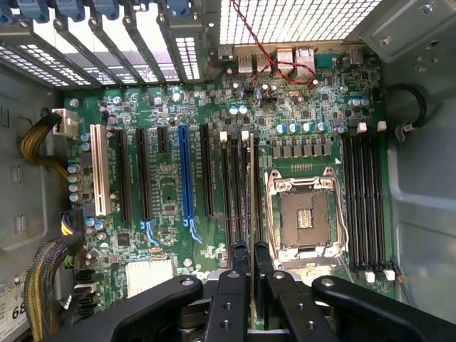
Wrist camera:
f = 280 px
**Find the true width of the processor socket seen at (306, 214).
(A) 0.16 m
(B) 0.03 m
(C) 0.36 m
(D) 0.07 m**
D

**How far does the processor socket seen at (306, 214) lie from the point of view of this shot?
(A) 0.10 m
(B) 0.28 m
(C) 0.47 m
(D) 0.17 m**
B

